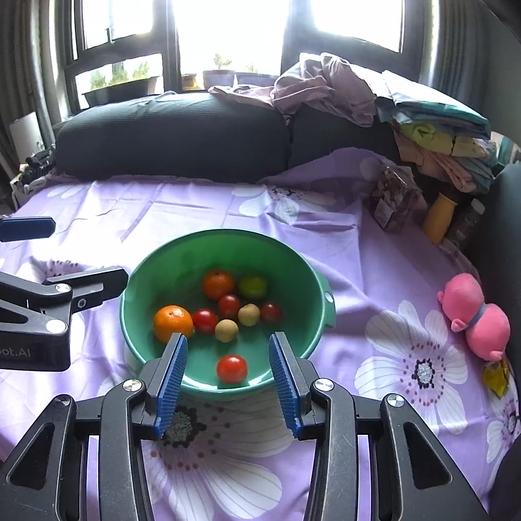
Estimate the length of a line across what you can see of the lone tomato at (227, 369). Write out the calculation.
Real size ≈ 3.1 cm
Edges: (216, 369), (247, 369)
Apparent size = 247 - 216 = 31 px
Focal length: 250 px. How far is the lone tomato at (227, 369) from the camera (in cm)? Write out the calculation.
Distance = focal length × real size / apparent size = 250 × 3.1 / 31 = 25.0 cm
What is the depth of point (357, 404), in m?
0.07
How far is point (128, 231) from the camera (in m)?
0.41
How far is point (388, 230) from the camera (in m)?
0.44
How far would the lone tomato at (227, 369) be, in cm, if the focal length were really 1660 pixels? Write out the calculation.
Distance = focal length × real size / apparent size = 1660 × 3.1 / 31 = 166.0 cm
